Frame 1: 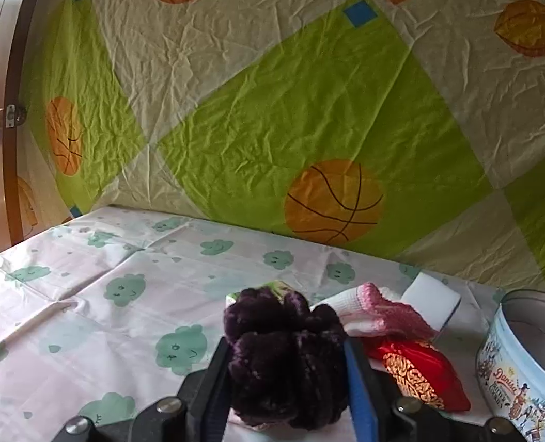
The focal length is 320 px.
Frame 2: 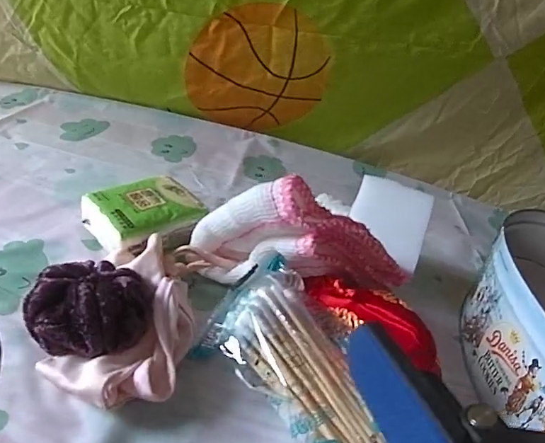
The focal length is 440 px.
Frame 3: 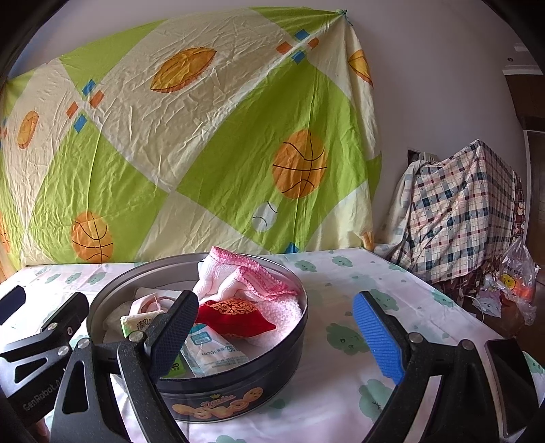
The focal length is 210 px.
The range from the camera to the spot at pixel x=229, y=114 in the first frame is 46.4 cm.
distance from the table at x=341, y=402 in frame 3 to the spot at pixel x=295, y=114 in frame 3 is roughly 53.1 cm
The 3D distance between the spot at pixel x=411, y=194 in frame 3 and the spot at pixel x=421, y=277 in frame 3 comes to 24.3 cm.
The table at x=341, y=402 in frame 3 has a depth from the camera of 14.1 cm.
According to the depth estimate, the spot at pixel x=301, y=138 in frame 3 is 44.7 cm from the camera.
